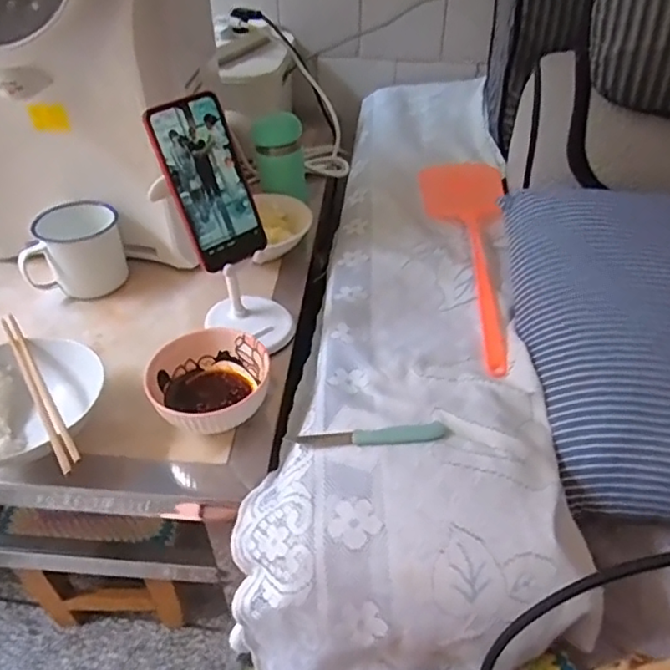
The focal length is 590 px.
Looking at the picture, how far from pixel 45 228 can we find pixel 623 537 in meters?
0.712

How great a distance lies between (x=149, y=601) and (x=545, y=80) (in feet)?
3.137

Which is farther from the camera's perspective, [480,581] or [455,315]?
[455,315]

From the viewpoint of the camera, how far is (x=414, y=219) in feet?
2.791

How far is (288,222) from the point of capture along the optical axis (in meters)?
0.794

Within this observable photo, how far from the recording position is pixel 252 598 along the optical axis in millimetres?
466

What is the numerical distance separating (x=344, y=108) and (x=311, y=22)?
0.542 feet

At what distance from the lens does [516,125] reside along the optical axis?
2.882 ft

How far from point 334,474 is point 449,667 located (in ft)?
0.613

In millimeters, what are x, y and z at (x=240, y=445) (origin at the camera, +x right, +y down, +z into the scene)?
(-91, 106, 560)

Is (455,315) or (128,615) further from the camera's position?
(128,615)

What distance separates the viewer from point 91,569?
0.725m

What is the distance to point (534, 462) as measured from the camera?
522mm

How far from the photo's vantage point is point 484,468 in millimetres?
500

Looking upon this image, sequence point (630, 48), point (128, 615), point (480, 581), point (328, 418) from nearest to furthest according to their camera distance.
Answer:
point (480, 581)
point (328, 418)
point (630, 48)
point (128, 615)

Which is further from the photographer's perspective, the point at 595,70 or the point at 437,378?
the point at 595,70

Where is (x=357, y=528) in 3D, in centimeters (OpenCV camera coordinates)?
(1.8, 15.2, 46.0)

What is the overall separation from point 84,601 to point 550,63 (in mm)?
1043

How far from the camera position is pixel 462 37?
1.023 m

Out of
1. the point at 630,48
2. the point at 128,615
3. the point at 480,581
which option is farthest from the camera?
the point at 128,615

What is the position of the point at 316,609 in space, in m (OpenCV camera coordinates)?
(-0.014, 0.211, 0.451)

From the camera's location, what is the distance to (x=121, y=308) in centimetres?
72.4

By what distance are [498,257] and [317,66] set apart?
1.926 ft
